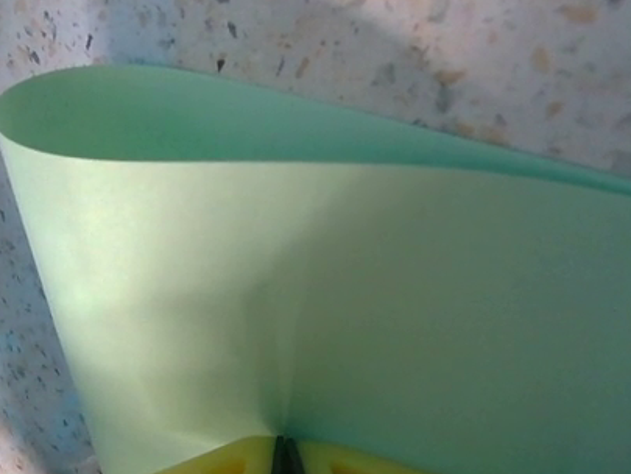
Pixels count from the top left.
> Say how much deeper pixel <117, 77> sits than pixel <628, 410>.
27 mm.
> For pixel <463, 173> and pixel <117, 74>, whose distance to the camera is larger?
Pixel <117, 74>.
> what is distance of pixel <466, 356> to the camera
67 mm.
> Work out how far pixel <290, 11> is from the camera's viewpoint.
67 mm.
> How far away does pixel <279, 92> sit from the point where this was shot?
72 mm.
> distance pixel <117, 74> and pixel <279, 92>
28 mm.
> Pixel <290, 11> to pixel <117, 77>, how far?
31 mm.
